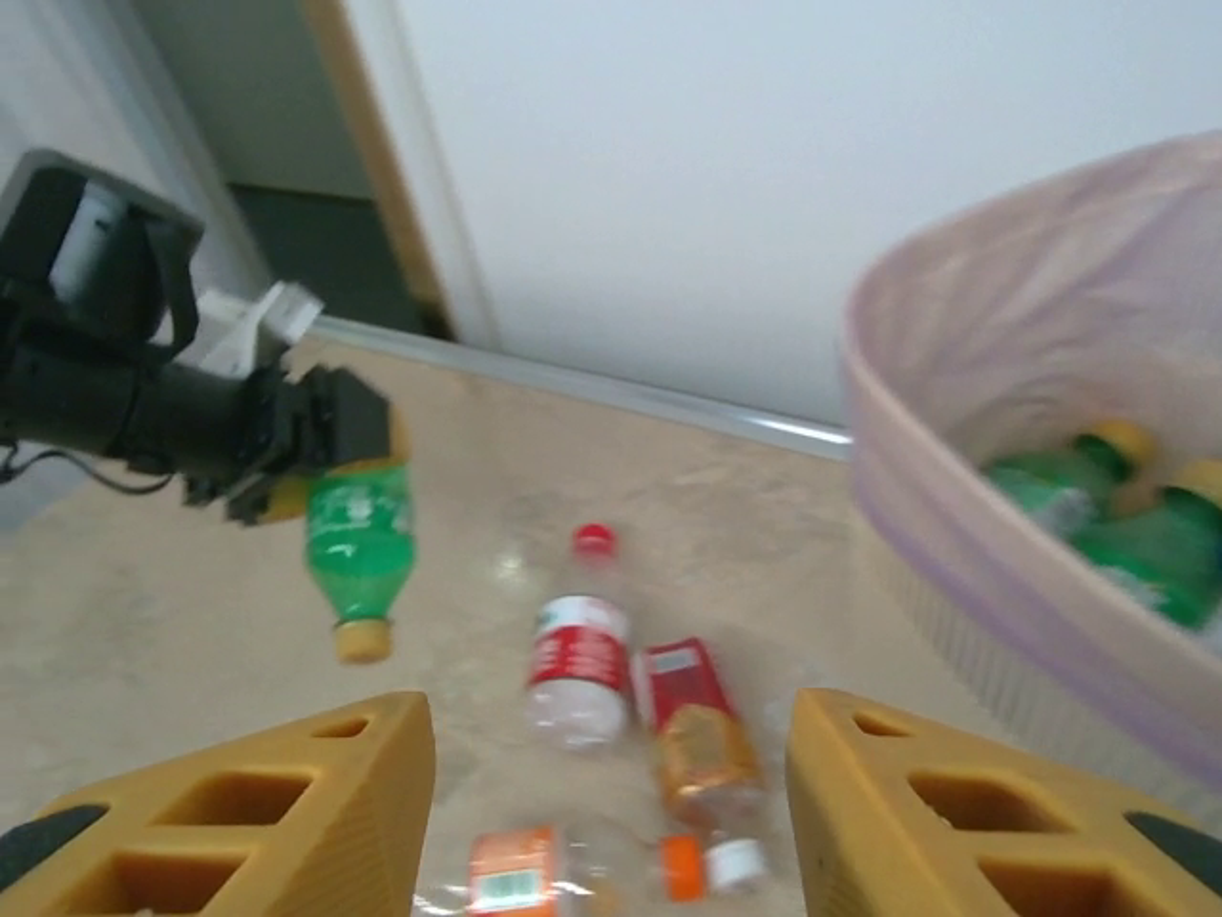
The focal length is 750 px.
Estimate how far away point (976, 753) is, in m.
0.074
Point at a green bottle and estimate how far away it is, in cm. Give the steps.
Location: (1156, 553)
Edge pixels: (1152, 510), (1214, 609)
Size in the image = sqrt((1214 - 1152)**2 + (609 - 510)**2) = 117 px
Physical size ~ 4.4 cm
Distance = focal length * physical size / size in the image = 750 * 4.4 / 117 = 28.2 cm
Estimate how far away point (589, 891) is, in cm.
38.7
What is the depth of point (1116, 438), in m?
0.371
